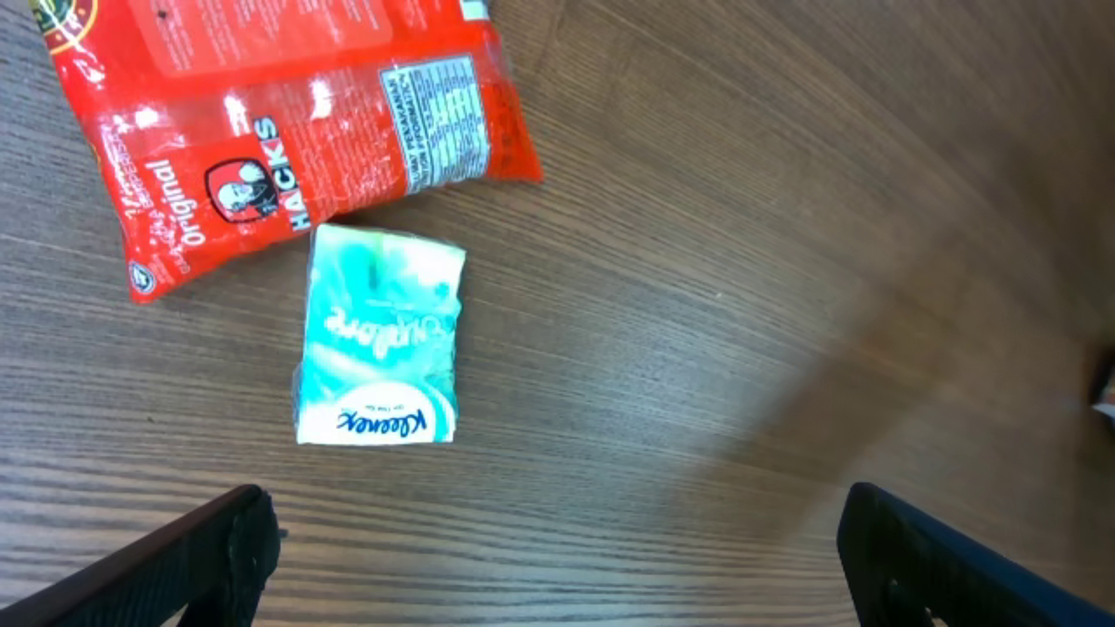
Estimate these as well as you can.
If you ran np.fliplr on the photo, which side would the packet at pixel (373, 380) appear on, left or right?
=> right
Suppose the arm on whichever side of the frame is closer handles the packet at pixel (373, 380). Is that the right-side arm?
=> no
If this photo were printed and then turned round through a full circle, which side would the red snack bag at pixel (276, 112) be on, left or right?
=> left
